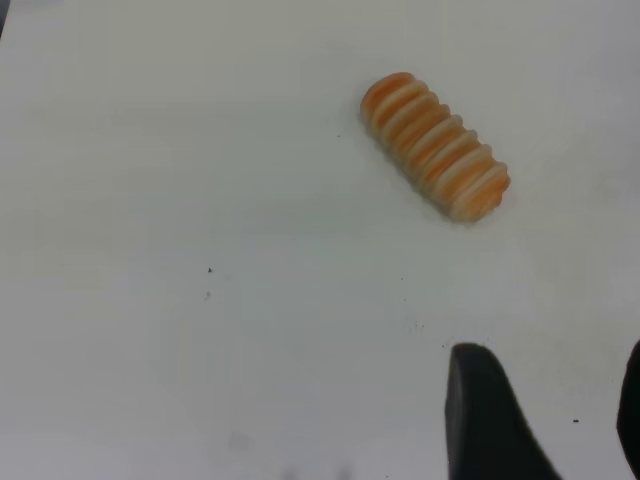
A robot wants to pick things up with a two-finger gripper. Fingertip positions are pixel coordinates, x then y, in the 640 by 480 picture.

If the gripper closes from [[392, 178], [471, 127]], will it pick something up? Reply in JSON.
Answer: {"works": true}

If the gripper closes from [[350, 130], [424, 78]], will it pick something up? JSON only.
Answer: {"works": false, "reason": "off_balance"}

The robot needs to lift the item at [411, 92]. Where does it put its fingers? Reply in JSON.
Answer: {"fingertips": [[394, 176], [468, 127]]}

